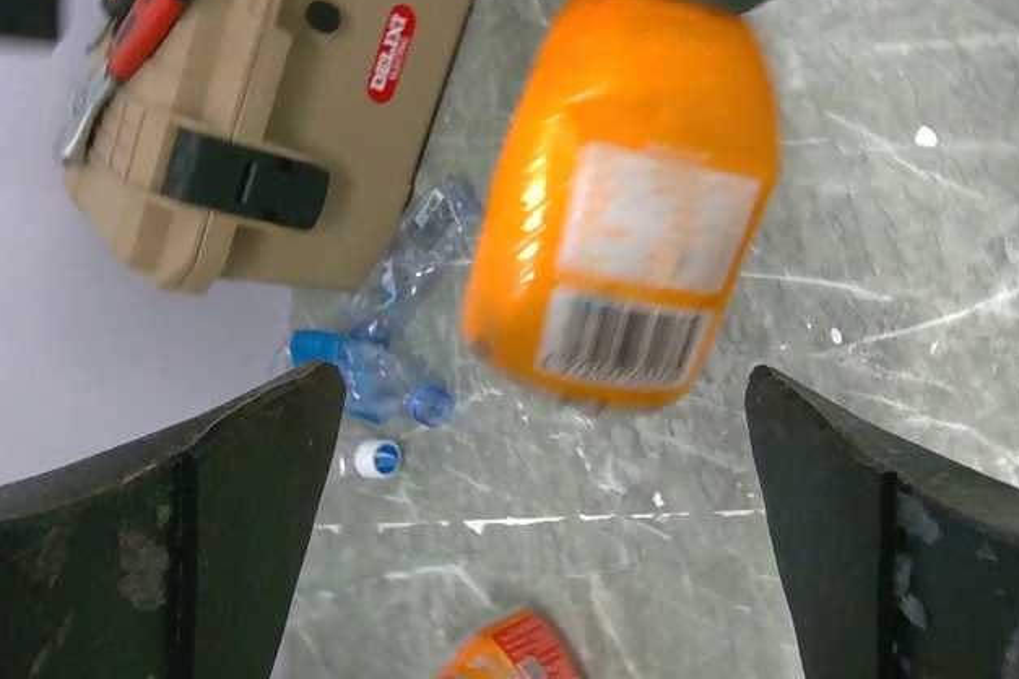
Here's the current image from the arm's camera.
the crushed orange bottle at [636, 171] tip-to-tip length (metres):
0.085
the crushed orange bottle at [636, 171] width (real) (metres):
0.056
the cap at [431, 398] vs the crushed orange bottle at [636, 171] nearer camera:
crushed orange bottle
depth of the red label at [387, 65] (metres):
0.559
